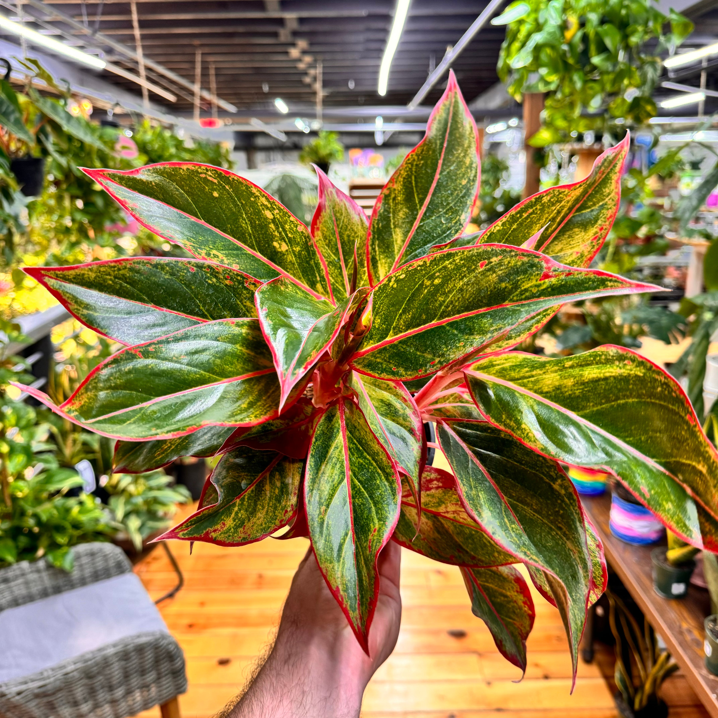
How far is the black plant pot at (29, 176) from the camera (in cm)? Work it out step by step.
Endpoints: (27, 157), (26, 196)
True size ≈ 12.0 cm
Apparent size = √((27 - 26)² + (196 - 157)²) = 39 px
Focal length ≈ 550 px
Distance from the camera = focal length × true size / apparent size = 550 × 12.0 / 39 = 169.2 cm
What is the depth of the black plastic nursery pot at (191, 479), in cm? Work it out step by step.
Endpoints: (195, 458), (195, 499)
True size ≈ 26.0 cm
Apparent size = 499 - 458 = 41 px
Distance from the camera = focal length × true size / apparent size = 550 × 26.0 / 41 = 348.8 cm
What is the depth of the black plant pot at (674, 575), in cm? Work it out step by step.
Endpoints: (665, 547), (666, 598)
True size ≈ 13.5 cm
Apparent size = √((666 - 665)² + (598 - 547)²) = 51 px
Distance from the camera = focal length × true size / apparent size = 550 × 13.5 / 51 = 145.6 cm
